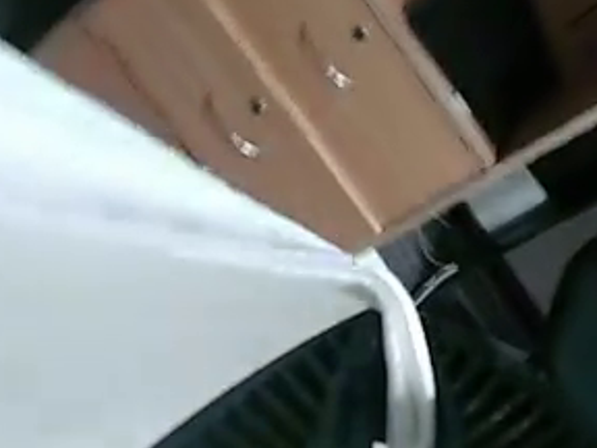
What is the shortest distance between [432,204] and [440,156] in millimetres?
80

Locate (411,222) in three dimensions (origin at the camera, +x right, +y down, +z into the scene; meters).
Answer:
(0.179, -0.001, 1.494)

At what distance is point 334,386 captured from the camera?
115 millimetres

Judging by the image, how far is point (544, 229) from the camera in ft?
7.38

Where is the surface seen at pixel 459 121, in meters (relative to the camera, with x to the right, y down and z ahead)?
(0.241, -0.155, 1.401)

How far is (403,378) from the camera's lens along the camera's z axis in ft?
0.41

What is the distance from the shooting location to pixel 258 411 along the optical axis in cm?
11.1

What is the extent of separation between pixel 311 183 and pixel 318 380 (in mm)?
1401

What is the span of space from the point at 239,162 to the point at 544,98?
0.53 m

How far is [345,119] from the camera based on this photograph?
147.0cm

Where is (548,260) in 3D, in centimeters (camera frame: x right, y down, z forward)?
(61.5, 9.1, 227.4)

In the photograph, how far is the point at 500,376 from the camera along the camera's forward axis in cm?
11.7

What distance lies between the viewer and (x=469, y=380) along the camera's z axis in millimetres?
117

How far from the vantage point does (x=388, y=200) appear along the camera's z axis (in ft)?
4.92

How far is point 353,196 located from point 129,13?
447 mm

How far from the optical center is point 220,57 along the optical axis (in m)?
1.48
